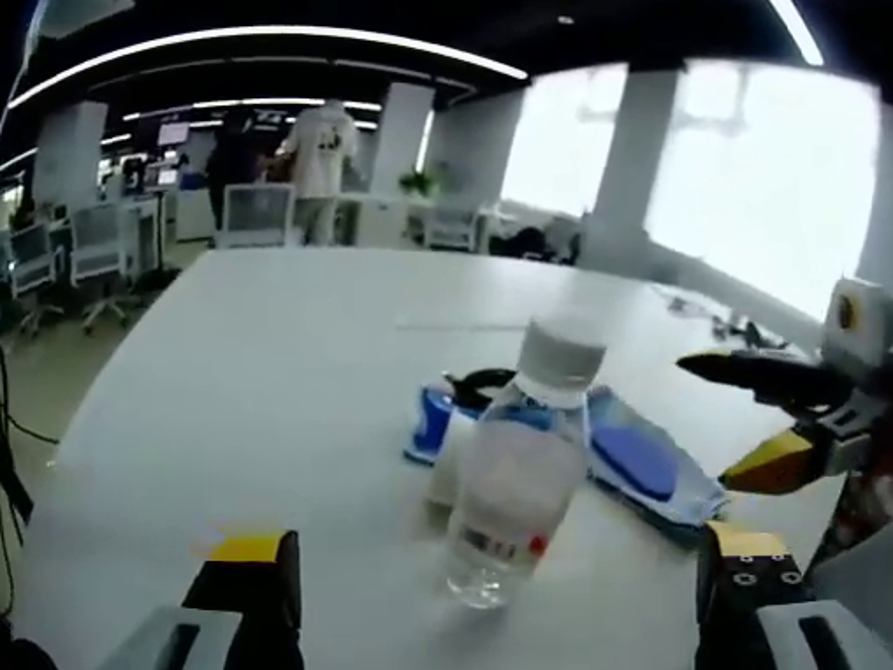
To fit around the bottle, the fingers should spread 53 mm.
